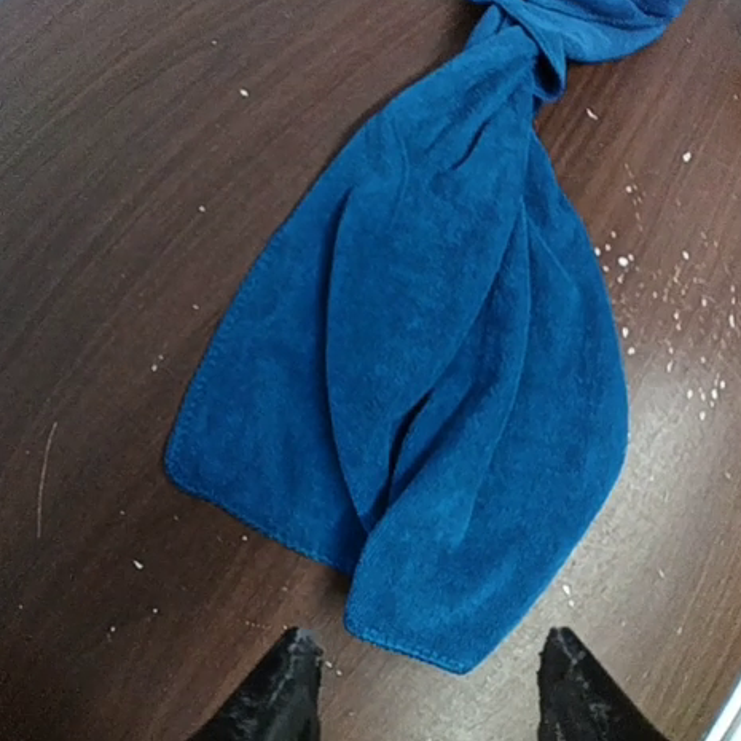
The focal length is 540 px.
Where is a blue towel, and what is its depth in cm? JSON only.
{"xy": [405, 405], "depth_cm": 22.6}
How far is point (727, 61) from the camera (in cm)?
33.3
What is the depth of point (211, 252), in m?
0.24
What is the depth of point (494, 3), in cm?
26.4
